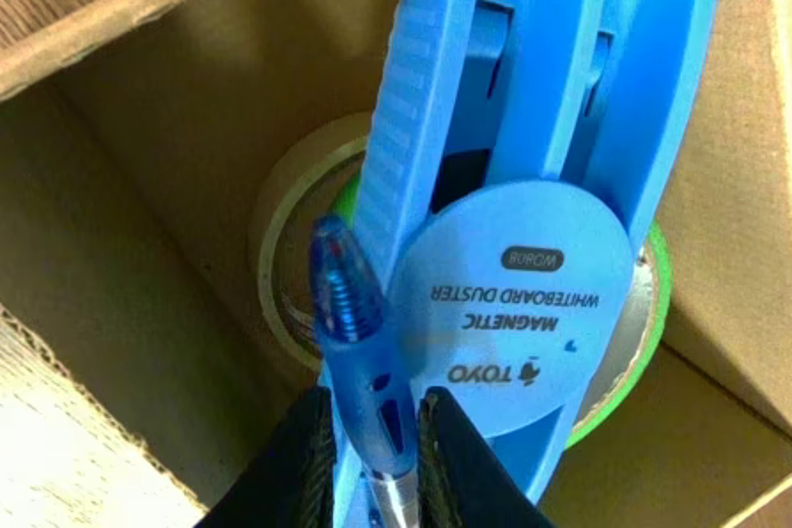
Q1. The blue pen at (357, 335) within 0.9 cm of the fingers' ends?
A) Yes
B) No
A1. B

